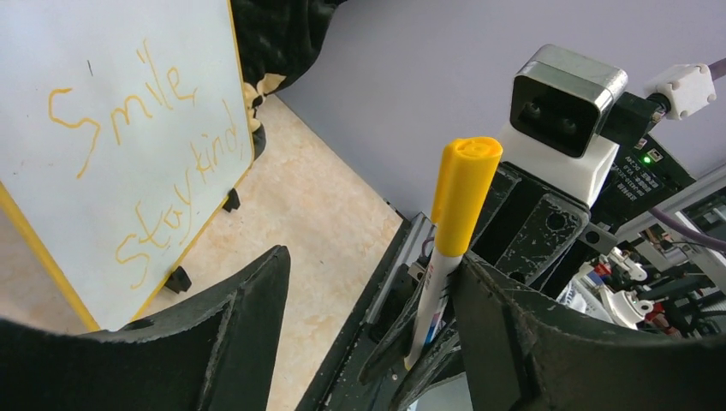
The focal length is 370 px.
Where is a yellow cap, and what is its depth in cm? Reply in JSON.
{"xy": [473, 154], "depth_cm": 8.6}
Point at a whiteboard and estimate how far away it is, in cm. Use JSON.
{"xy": [127, 154], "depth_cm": 32.4}
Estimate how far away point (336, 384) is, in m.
0.481
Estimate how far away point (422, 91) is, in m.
0.764
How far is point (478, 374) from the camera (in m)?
0.104
